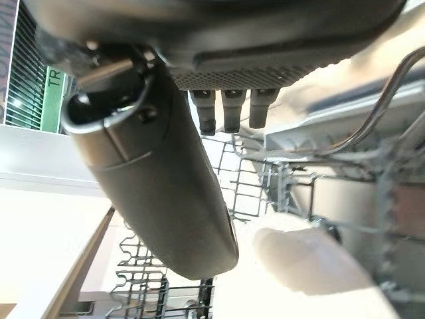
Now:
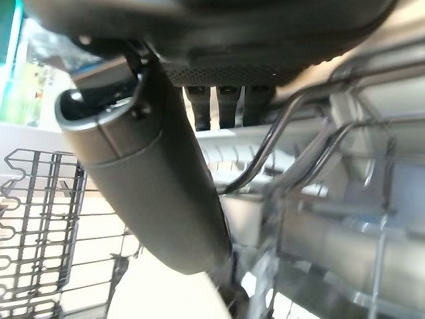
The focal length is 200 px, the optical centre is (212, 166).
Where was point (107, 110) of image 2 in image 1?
on the gripper
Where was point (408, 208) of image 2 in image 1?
out of view
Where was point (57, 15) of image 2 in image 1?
on the gripper
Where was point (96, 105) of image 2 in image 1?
on the gripper
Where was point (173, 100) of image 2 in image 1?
on the gripper
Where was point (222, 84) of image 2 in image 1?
on the gripper
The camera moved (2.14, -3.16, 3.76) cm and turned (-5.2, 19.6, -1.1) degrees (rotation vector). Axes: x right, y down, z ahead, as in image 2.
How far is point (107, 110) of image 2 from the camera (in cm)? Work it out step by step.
Match in image 1: it moves with the camera, so can't triangulate
Estimated depth ≈ 5.3 cm
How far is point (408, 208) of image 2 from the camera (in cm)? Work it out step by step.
Match in image 1: out of view, so can't triangulate
Estimated depth ≈ 8.6 cm
